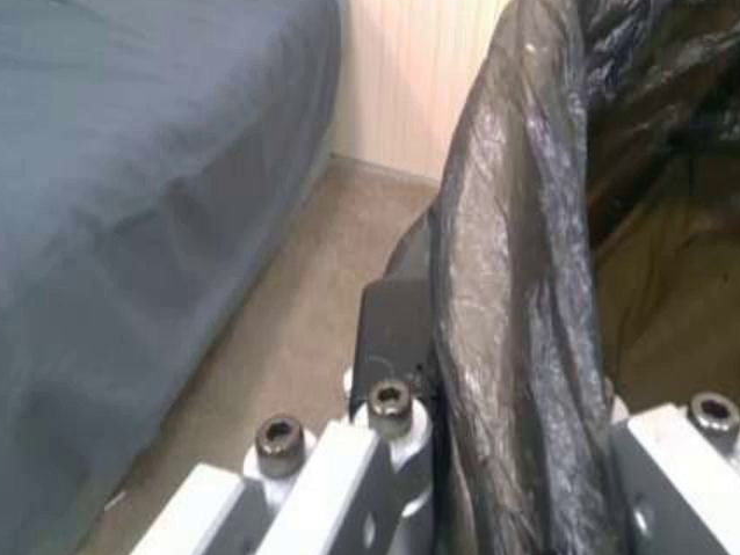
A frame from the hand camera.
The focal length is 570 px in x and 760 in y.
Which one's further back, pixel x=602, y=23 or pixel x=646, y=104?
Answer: Looks like pixel x=646, y=104.
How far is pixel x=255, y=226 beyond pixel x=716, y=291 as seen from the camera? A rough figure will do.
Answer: Around 47 cm deeper.
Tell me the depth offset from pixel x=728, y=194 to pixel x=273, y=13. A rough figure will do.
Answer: Pixel x=273, y=13 is 52 cm farther back.
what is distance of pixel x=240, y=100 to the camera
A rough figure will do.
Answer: Depth: 60 cm.
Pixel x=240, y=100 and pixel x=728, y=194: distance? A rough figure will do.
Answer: That's roughly 50 cm.
